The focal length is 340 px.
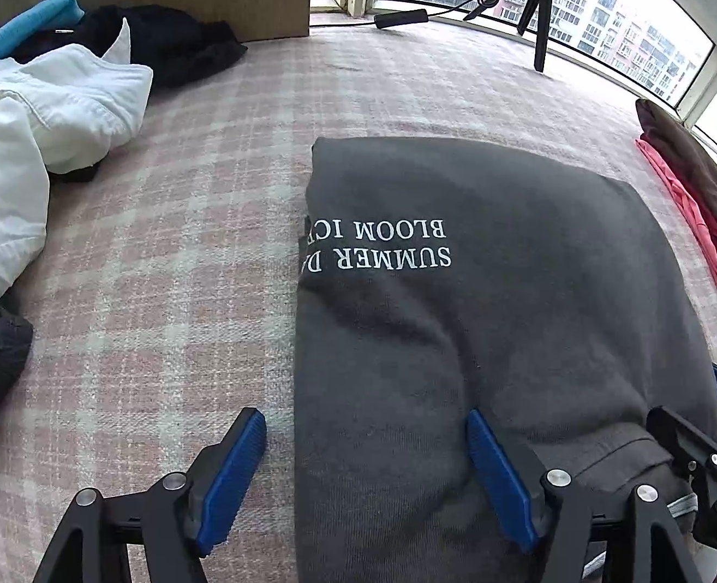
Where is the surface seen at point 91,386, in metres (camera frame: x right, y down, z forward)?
(-0.109, 0.035, 0.100)

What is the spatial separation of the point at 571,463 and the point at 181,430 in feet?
0.451

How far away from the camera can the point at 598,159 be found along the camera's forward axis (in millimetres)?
215

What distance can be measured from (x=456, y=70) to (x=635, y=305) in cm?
26.0

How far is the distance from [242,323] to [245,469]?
0.179ft

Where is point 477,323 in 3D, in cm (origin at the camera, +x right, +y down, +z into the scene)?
(4.2, 1.1, 11.2)

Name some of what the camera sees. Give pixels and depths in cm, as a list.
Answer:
- grey sweatshirt (479, 307): 11.5 cm

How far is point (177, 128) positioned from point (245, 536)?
23.2 centimetres

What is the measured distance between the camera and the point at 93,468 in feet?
0.278

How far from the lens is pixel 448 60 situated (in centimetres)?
27.3

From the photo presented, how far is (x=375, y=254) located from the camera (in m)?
0.118

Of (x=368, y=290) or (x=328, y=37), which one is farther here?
(x=328, y=37)

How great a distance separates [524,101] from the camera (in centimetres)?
24.5

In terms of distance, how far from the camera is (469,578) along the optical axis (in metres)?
0.070

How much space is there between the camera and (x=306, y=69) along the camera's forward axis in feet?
0.762

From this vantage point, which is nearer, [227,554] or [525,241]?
[227,554]

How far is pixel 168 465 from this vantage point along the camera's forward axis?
0.091m

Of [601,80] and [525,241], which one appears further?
[601,80]
